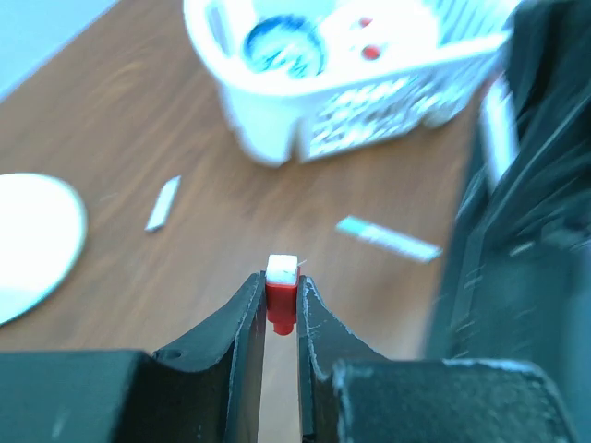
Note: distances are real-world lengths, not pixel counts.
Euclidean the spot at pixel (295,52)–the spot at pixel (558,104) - 439 mm.
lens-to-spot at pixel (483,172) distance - 209 mm.
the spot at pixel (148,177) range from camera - 490 mm.
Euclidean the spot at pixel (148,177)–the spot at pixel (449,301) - 418 mm.
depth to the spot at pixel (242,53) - 504 mm.
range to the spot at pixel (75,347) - 380 mm.
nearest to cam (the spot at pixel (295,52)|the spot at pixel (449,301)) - The spot at pixel (449,301).
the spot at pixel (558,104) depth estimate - 178 mm.
